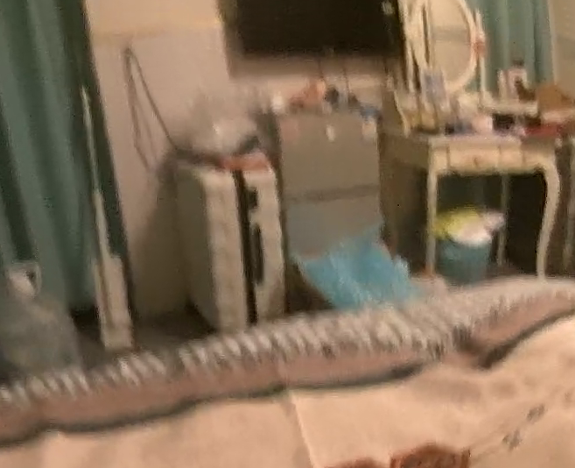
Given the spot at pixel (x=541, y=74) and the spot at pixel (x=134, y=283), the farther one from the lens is the spot at pixel (x=541, y=74).
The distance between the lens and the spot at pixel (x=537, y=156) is 2.16 m.
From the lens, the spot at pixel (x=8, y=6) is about 1.74 m away.
